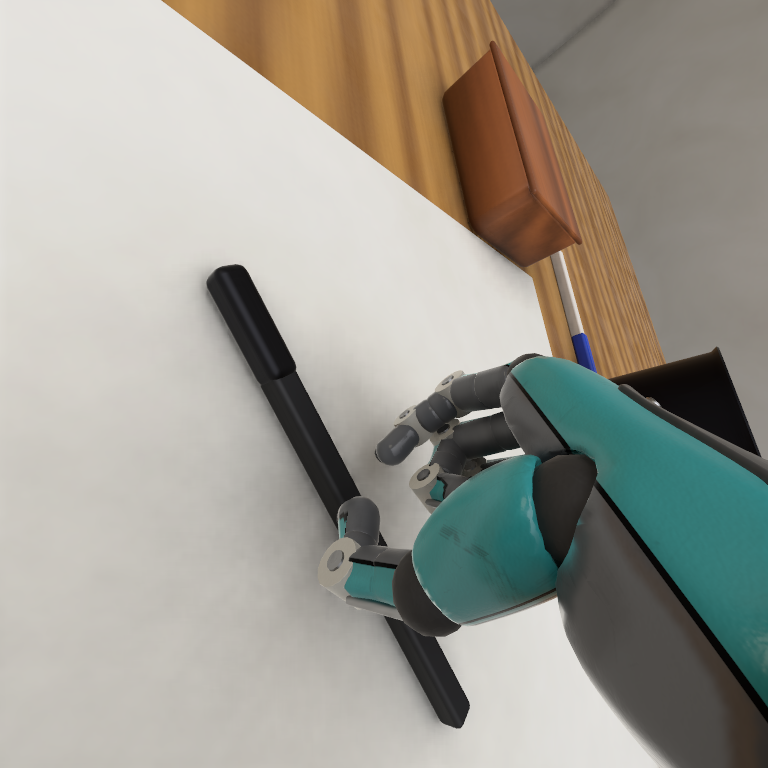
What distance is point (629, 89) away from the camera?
1677 mm

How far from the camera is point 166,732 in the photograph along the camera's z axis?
0.250 ft

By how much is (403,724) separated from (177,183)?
0.173m

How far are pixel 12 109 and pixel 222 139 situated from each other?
5.5 cm

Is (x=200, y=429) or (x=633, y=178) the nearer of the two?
(x=200, y=429)

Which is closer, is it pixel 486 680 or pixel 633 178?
pixel 486 680

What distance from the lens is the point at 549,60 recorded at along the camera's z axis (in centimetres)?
195.1

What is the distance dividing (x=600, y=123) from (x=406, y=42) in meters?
1.982

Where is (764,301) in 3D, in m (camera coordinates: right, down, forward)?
(1.292, -0.280, 1.311)

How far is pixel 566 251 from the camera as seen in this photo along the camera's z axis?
475 millimetres

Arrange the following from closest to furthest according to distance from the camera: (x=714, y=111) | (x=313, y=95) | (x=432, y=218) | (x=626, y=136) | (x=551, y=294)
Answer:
(x=313, y=95) < (x=432, y=218) < (x=551, y=294) < (x=714, y=111) < (x=626, y=136)

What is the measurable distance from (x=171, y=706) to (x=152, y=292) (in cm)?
9.2

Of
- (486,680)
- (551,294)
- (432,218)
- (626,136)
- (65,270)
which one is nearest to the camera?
(65,270)

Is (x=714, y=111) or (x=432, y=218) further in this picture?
(x=714, y=111)

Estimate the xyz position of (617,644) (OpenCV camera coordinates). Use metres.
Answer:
(0.025, 0.028, 0.042)

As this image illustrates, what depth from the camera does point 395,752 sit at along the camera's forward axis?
111mm

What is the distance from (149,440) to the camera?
0.088 meters

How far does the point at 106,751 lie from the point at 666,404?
0.324 metres

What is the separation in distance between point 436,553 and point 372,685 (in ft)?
0.261

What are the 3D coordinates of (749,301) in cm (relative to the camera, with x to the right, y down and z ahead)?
(126.6, -28.6, 133.7)

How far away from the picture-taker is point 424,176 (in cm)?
24.1

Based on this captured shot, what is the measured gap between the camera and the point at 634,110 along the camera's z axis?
1.654 m

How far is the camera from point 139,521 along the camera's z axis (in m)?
0.083
